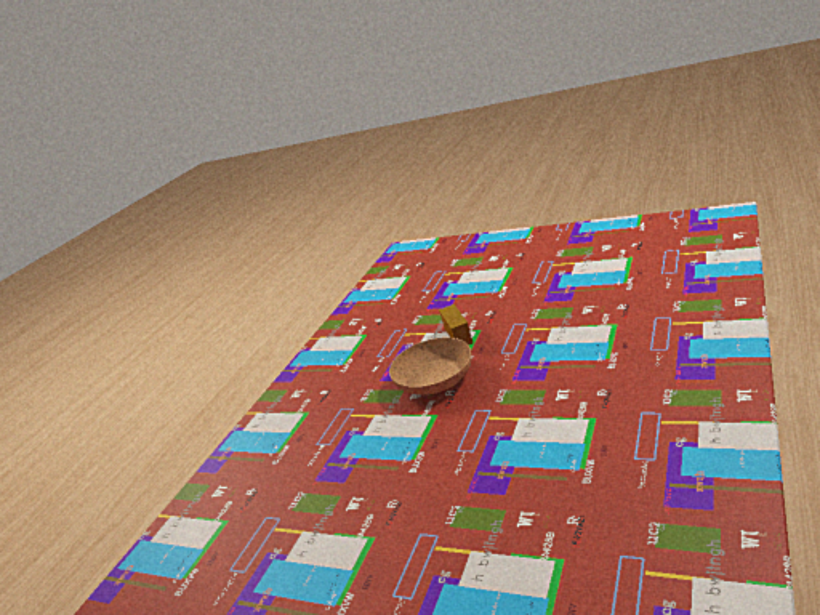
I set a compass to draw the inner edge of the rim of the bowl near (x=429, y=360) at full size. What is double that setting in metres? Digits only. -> 0.114
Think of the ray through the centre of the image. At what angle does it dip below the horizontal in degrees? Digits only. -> 26
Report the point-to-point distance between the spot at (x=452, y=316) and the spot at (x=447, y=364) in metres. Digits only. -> 0.085
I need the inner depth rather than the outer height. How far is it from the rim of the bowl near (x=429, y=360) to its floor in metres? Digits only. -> 0.026
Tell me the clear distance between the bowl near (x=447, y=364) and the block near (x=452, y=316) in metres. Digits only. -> 0.014
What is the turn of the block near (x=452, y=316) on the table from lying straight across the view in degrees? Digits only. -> 76
